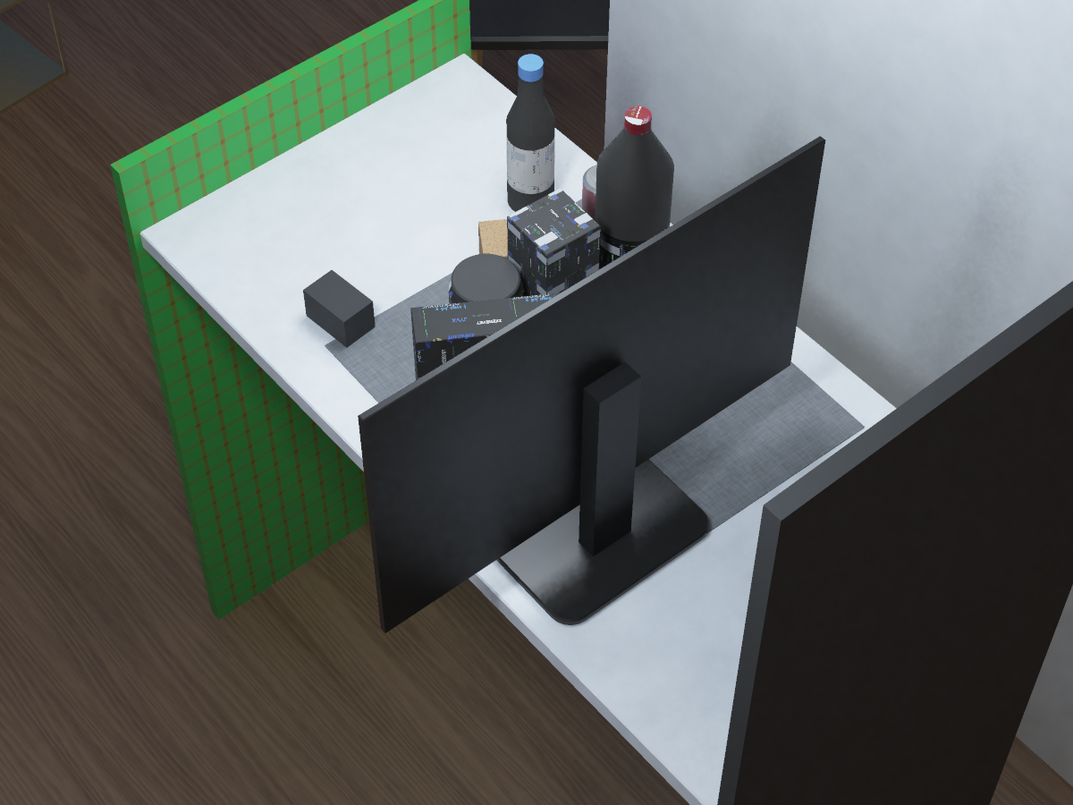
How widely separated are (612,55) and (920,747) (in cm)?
120.7

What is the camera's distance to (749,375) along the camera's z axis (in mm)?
2246

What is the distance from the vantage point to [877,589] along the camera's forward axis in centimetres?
184.0

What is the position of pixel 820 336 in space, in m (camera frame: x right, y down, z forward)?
(0.417, -0.097, 2.952)

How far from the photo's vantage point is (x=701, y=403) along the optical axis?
221.2 centimetres

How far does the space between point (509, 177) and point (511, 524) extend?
0.591 metres

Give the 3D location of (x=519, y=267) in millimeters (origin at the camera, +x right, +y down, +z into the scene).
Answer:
(-20, -155, 2320)

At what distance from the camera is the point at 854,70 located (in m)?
2.567

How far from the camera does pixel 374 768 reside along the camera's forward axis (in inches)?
120.52

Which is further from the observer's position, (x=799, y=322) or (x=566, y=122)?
(x=566, y=122)

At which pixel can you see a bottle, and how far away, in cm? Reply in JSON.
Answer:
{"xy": [529, 138], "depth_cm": 245.0}

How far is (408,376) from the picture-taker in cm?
238.8

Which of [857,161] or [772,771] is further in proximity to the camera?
[857,161]

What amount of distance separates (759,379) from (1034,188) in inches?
17.30

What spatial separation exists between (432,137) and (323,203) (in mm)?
182

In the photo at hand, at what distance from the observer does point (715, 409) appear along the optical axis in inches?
88.35

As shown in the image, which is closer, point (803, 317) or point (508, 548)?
point (508, 548)

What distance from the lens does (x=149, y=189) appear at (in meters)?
2.500

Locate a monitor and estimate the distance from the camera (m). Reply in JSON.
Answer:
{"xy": [588, 411], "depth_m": 2.034}
